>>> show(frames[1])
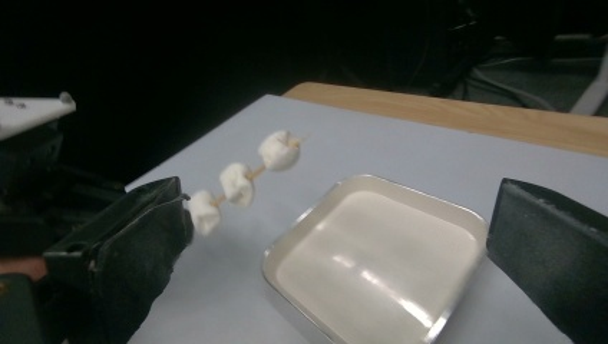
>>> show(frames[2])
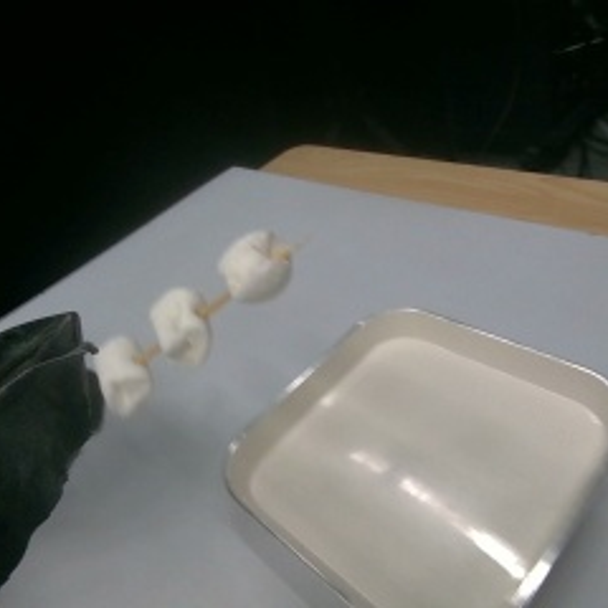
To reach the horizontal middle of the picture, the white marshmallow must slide right.
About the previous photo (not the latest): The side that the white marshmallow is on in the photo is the left.
